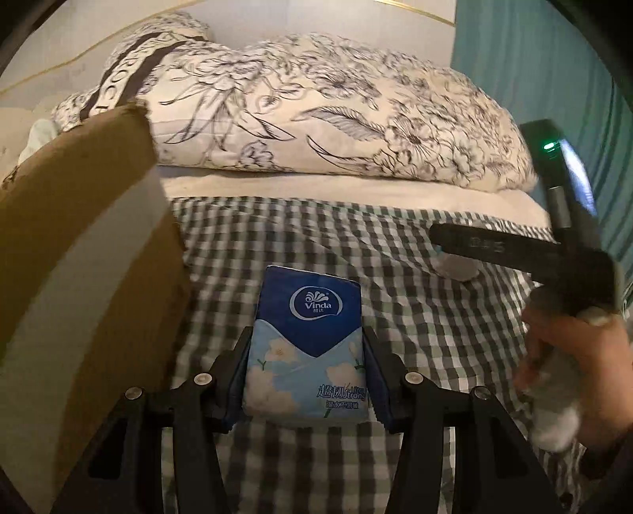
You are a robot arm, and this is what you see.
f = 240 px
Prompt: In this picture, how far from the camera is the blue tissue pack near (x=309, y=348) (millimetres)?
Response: Around 97mm.

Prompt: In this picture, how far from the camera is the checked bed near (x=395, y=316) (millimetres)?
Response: Around 183mm.

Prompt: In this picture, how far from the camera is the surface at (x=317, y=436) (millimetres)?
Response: Around 122mm.

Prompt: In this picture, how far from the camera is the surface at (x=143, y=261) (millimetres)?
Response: Around 104mm.

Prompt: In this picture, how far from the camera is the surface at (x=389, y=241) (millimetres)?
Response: Around 249mm.

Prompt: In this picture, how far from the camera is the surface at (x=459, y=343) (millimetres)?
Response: Around 169mm.

